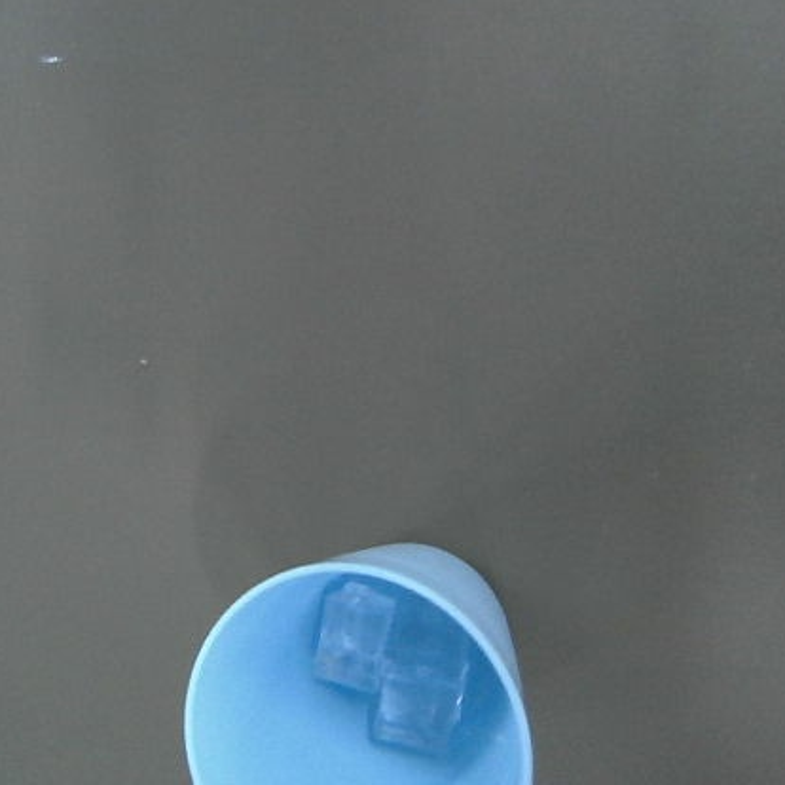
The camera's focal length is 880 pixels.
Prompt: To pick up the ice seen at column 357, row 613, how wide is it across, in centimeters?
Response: 2.1 cm

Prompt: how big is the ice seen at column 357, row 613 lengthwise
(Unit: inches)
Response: 1.2 in

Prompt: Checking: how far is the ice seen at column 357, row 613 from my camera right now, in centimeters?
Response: 27.0 cm

